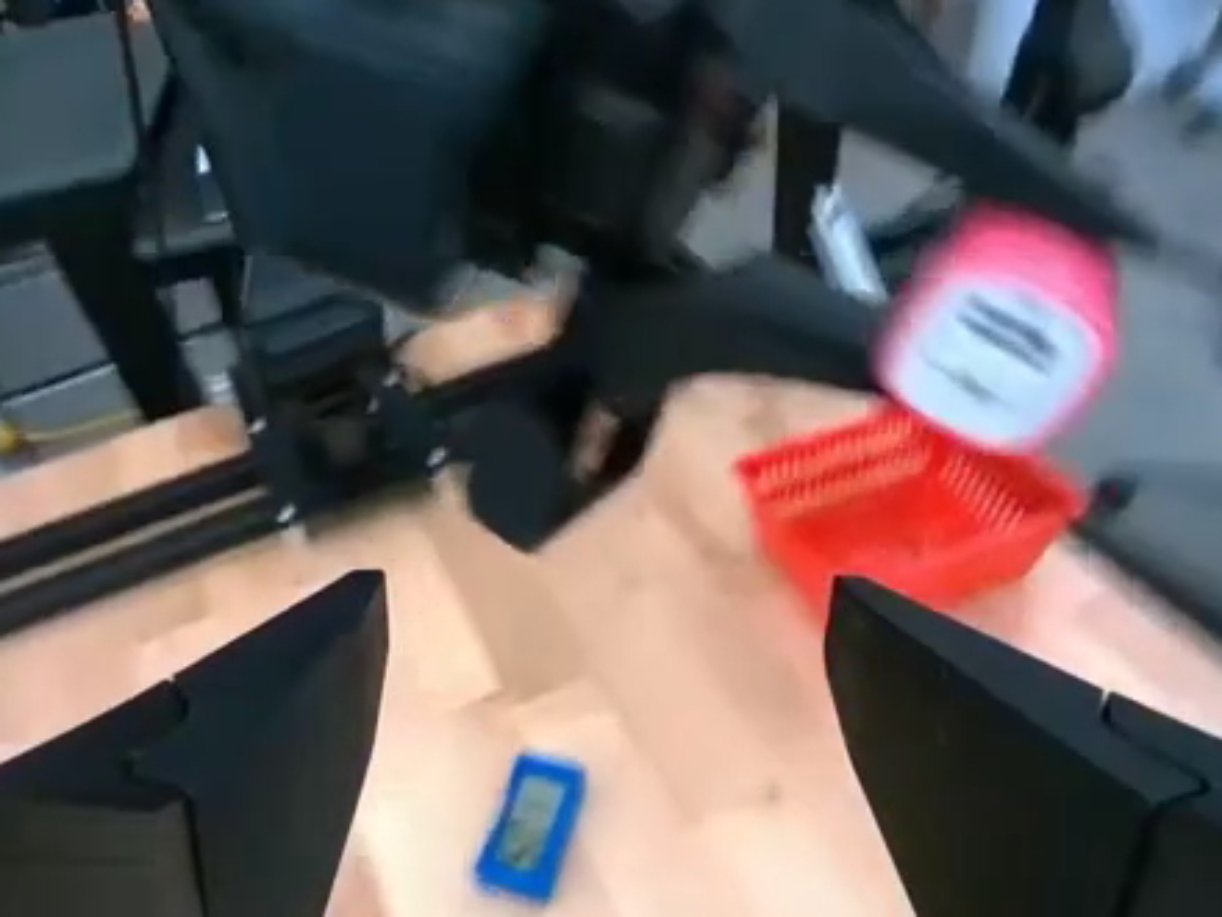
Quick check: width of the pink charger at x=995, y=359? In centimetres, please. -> Around 3.1 cm across.
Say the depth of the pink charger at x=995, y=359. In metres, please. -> 0.137 m.
